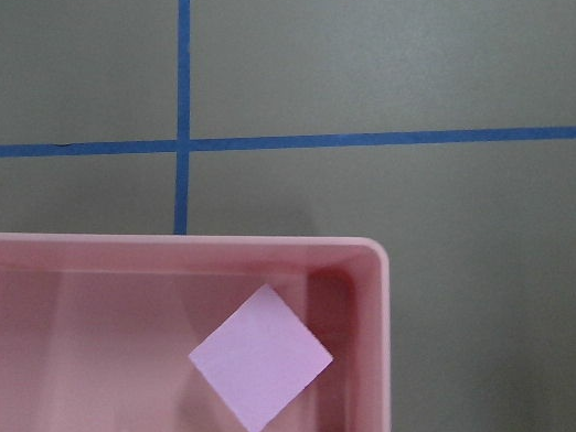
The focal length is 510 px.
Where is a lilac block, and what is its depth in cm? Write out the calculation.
Position in the image: (258, 358)
Endpoints: (220, 397), (300, 321)
Apparent size = √((300 − 220)² + (397 − 321)²) = 110 px
Real size ≈ 6.4 cm
Distance = focal length × real size ÷ apparent size = 510 × 6.4 ÷ 110 = 29.7 cm
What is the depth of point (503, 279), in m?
0.375
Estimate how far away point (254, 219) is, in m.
0.390
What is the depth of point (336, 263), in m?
0.336
